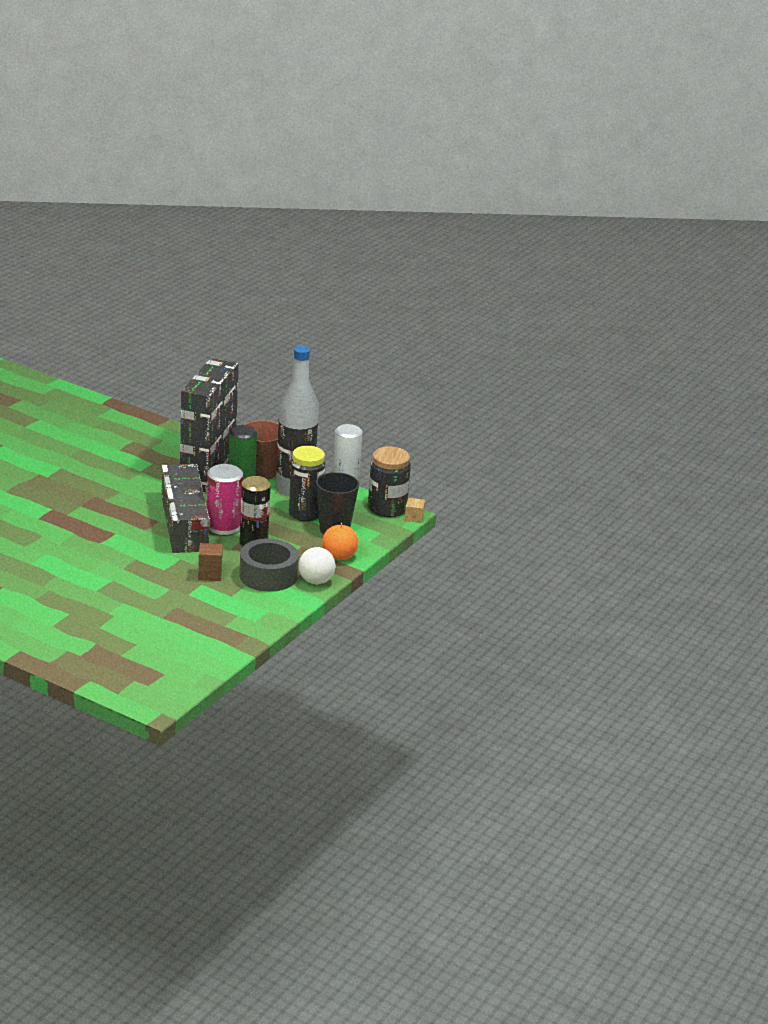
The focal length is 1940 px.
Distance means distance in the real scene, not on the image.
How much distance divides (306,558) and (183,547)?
0.25 m

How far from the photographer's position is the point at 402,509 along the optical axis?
3.75 m

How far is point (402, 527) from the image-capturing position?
12.200 feet

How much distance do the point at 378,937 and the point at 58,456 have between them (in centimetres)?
113.4

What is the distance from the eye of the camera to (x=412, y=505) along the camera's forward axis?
372.6 cm

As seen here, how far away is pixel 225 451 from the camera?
3841mm

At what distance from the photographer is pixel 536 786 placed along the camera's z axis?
412.8cm

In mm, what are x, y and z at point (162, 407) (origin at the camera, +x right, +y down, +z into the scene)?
(-631, -298, 5532)

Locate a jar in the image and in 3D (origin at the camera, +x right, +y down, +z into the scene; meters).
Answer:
[305,482], at (-0.148, -0.056, 3.664)

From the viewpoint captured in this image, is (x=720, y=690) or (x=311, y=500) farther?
(x=720, y=690)

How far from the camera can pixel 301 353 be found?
12.016 feet

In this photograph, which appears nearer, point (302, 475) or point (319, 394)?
point (302, 475)

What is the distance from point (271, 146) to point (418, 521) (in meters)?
3.38

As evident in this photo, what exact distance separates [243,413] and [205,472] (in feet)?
5.86

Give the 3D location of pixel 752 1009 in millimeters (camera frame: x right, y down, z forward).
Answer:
(682, 920, 3591)

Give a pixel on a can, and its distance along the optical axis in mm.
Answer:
(347, 450), 3758 mm

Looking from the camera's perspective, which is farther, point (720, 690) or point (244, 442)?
point (720, 690)

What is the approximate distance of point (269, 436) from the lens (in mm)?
3869

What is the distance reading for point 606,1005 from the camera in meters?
3.57
